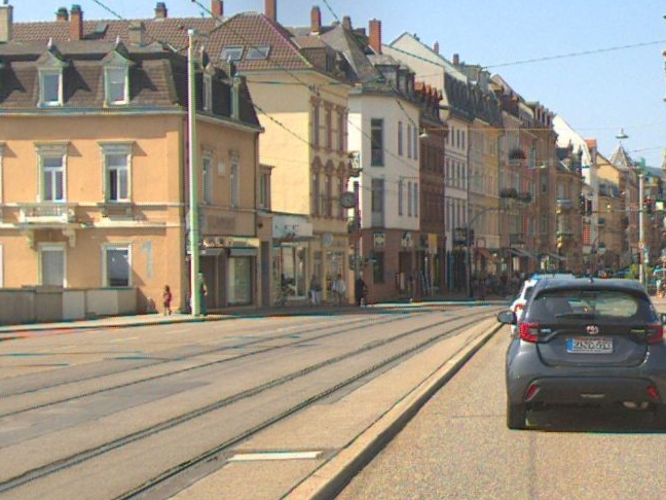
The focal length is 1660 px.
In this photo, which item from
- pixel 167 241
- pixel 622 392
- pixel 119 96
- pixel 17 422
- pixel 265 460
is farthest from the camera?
pixel 119 96

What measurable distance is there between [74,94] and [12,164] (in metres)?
3.89

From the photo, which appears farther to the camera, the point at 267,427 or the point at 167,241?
the point at 167,241

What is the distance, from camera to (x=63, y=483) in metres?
12.2

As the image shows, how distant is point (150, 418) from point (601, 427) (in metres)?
4.70

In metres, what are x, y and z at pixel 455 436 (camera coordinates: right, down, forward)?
(1.17, 1.71, 15.91)

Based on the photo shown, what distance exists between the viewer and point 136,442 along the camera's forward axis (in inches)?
604

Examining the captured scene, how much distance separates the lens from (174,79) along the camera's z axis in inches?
2810

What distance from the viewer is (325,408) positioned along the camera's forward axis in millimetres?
18447

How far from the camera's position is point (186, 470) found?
13.1 m

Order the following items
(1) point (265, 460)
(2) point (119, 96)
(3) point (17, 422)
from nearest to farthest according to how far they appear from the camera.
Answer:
(1) point (265, 460) → (3) point (17, 422) → (2) point (119, 96)

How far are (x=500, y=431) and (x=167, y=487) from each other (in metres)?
5.43

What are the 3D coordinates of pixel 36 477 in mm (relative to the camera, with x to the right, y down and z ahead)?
(-2160, 1601, 12683)

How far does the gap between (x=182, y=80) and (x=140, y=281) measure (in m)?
8.34

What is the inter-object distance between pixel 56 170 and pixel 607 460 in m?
60.5

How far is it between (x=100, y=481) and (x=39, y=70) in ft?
202

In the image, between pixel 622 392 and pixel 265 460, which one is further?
pixel 622 392

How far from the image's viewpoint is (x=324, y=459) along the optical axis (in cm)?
1323

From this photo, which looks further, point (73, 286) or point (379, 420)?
point (73, 286)

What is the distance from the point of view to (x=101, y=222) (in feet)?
235

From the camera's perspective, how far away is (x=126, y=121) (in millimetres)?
71516

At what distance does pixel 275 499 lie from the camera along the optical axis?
10.8m

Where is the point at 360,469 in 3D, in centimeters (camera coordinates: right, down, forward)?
(22, 164, 1311)
